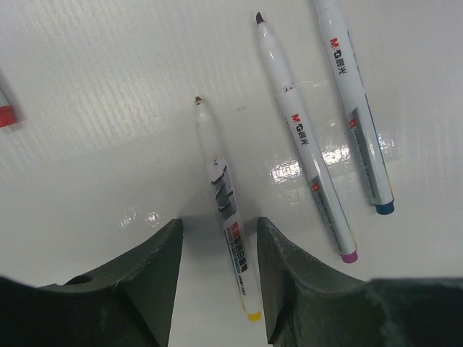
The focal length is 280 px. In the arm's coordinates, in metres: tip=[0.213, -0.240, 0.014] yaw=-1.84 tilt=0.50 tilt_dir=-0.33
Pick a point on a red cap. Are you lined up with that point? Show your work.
Red cap: at (7, 118)
Spot straight below the gripper: (219, 223)
Error right in the image: about -0.093 m
Error up in the image: about 0.055 m
Image right, in the arm's axes = (cos(yaw), sin(yaw)) = (cos(-1.84), sin(-1.84)) = (-0.266, -0.964)
Image up, in the arm's axes = (-sin(yaw), cos(yaw)) = (0.964, -0.266)
Move = error right * image right + error up * image up = -0.093 * (-0.266, -0.964) + 0.055 * (0.964, -0.266) = (0.078, 0.075) m
Goal = tip + move = (0.213, -0.240) + (0.078, 0.075) = (0.291, -0.165) m
Distance to move = sqrt(0.078^2 + 0.075^2) = 0.108 m
Lined up (within 0.02 m)? 0.108 >= 0.02, so no
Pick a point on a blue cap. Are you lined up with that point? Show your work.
Blue cap: at (386, 209)
Spot straight below the gripper: (219, 223)
Error right in the image: about 0.086 m
Error up in the image: about 0.009 m
Image right, in the arm's axes = (cos(yaw), sin(yaw)) = (cos(-1.84), sin(-1.84)) = (-0.266, -0.964)
Image up, in the arm's axes = (-sin(yaw), cos(yaw)) = (0.964, -0.266)
Move = error right * image right + error up * image up = 0.086 * (-0.266, -0.964) + 0.009 * (0.964, -0.266) = (-0.014, -0.085) m
Goal = tip + move = (0.213, -0.240) + (-0.014, -0.085) = (0.199, -0.325) m
Distance to move = sqrt((-0.014)^2 + (-0.085)^2) = 0.086 m
Lined up (within 0.02 m)? 0.086 >= 0.02, so no
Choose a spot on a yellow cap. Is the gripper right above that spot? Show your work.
Yellow cap: at (255, 317)
Spot straight below the gripper: (219, 223)
Error right in the image: about 0.020 m
Error up in the image: about -0.061 m
Image right, in the arm's axes = (cos(yaw), sin(yaw)) = (cos(-1.84), sin(-1.84)) = (-0.266, -0.964)
Image up, in the arm's axes = (-sin(yaw), cos(yaw)) = (0.964, -0.266)
Move = error right * image right + error up * image up = 0.020 * (-0.266, -0.964) + (-0.061) * (0.964, -0.266) = (-0.064, -0.003) m
Goal = tip + move = (0.213, -0.240) + (-0.064, -0.003) = (0.149, -0.243) m
Distance to move = sqrt((-0.064)^2 + (-0.003)^2) = 0.064 m
Lined up (within 0.02 m)? 0.064 >= 0.02, so no
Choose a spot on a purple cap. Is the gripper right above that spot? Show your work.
Purple cap: at (351, 258)
Spot straight below the gripper: (219, 223)
Error right in the image: about 0.071 m
Error up in the image: about -0.020 m
Image right, in the arm's axes = (cos(yaw), sin(yaw)) = (cos(-1.84), sin(-1.84)) = (-0.266, -0.964)
Image up, in the arm's axes = (-sin(yaw), cos(yaw)) = (0.964, -0.266)
Move = error right * image right + error up * image up = 0.071 * (-0.266, -0.964) + (-0.020) * (0.964, -0.266) = (-0.038, -0.063) m
Goal = tip + move = (0.213, -0.240) + (-0.038, -0.063) = (0.175, -0.303) m
Distance to move = sqrt((-0.038)^2 + (-0.063)^2) = 0.074 m
Lined up (within 0.02 m)? 0.074 >= 0.02, so no
